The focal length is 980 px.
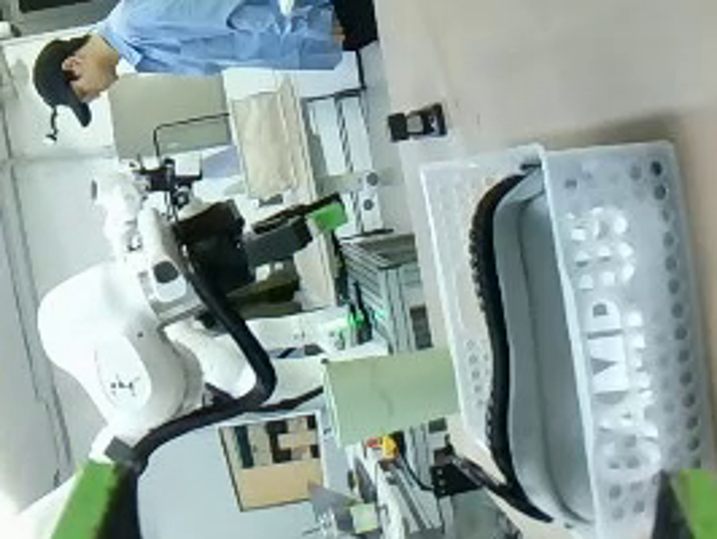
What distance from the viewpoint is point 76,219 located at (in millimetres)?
5020

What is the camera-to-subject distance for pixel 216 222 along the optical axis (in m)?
0.973

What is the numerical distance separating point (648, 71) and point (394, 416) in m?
0.530

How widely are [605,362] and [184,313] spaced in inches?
23.33

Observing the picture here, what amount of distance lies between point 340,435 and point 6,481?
12.082 ft

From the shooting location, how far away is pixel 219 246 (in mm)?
961

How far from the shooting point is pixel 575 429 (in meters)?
0.497

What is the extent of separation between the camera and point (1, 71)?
4874 mm

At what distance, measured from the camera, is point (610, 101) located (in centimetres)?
52.7

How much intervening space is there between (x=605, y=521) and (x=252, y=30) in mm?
1845

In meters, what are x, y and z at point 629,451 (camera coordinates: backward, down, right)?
(-0.476, 0.093, 0.137)

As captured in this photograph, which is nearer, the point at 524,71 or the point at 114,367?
the point at 524,71

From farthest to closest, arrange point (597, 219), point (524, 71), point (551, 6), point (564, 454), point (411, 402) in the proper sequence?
1. point (411, 402)
2. point (524, 71)
3. point (551, 6)
4. point (564, 454)
5. point (597, 219)

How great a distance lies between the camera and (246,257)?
38.22 inches

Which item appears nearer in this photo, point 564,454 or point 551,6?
point 564,454

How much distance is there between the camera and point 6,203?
4870 mm

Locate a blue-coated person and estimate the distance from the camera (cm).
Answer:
[200,25], 212.5 cm

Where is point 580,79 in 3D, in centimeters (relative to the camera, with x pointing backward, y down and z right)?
(-56.6, -11.2, 13.4)
